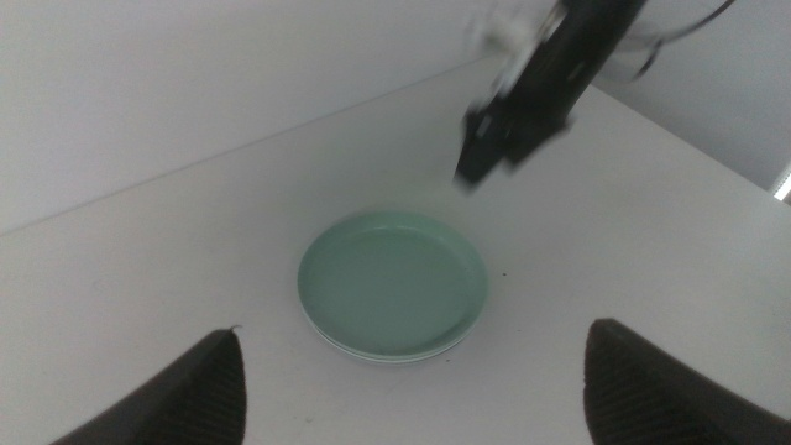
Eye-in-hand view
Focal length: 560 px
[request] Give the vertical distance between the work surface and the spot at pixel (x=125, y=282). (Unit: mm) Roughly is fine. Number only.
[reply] 0
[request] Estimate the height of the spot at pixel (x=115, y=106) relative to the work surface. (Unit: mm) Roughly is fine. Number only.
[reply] 109
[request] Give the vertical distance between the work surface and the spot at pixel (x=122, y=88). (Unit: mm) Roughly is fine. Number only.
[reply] 128
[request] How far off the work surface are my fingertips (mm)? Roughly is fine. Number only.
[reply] 351
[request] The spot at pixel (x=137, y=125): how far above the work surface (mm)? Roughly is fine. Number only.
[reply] 80
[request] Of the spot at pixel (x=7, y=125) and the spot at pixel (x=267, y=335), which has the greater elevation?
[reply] spot at pixel (x=7, y=125)
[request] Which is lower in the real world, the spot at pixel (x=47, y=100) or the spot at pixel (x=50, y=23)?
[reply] spot at pixel (x=47, y=100)
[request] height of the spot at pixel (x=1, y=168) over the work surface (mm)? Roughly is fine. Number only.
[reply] 84
